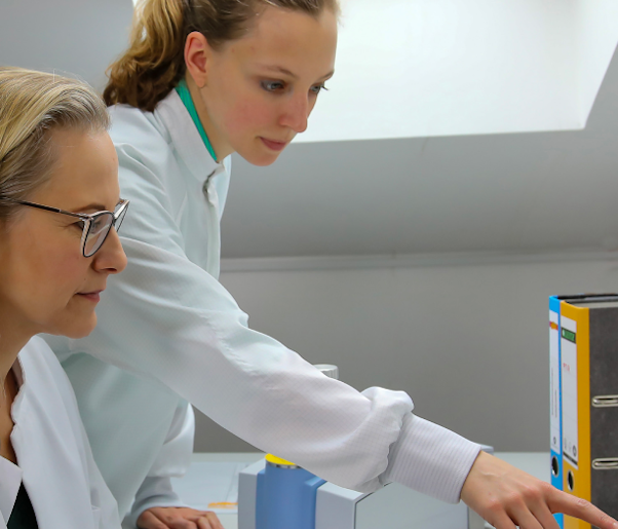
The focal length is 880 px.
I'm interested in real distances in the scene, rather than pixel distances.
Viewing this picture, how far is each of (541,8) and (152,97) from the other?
3.35 feet

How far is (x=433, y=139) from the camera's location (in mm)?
1922

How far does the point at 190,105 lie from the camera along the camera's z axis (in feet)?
4.20

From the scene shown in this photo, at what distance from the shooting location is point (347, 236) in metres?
2.26

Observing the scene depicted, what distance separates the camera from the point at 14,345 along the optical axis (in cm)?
92

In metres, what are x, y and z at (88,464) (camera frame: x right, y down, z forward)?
(-0.29, 0.26, 1.11)

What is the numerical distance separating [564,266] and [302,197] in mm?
718

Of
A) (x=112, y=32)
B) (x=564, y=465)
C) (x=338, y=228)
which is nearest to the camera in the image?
(x=564, y=465)

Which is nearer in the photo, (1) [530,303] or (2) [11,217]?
(2) [11,217]

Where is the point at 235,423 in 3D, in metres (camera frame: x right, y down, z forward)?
(-0.09, 0.19, 1.02)

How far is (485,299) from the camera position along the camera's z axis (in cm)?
232

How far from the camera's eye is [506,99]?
1926 mm

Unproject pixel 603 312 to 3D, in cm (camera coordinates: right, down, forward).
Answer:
(41, 7, 127)

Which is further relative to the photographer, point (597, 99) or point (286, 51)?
point (597, 99)

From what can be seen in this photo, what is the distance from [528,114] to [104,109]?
1181 mm

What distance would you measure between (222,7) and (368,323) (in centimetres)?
124

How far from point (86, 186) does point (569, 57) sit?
1.35 meters

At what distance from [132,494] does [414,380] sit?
1.18 m

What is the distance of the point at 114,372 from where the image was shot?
1.24 meters

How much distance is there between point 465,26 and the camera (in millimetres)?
1956

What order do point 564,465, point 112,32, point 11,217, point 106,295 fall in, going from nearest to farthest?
point 11,217, point 106,295, point 564,465, point 112,32

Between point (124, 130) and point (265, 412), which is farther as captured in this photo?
point (124, 130)

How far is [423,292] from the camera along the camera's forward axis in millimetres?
2331
